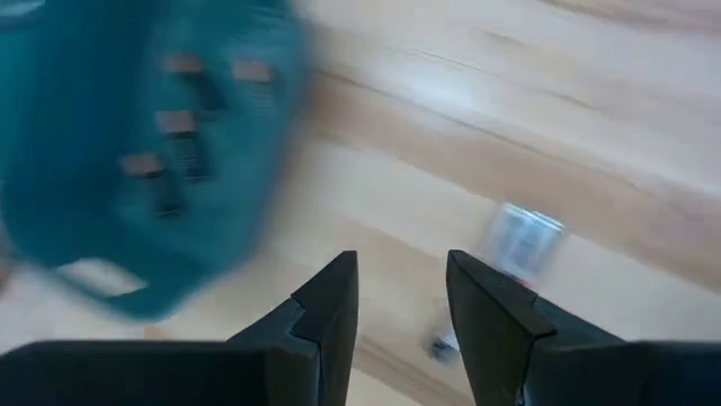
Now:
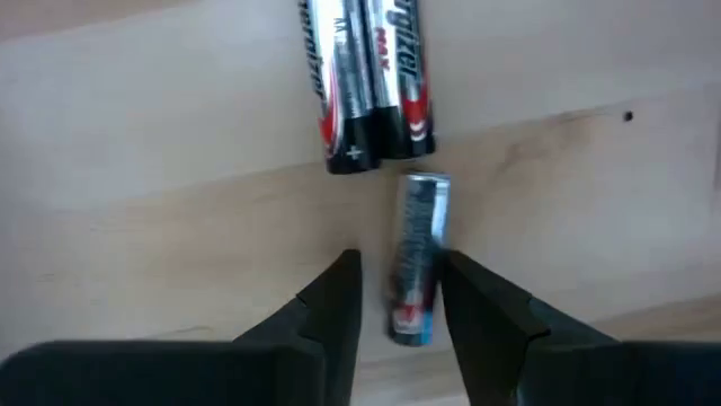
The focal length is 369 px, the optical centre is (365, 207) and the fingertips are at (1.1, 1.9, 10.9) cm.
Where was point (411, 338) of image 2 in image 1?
[441, 351]
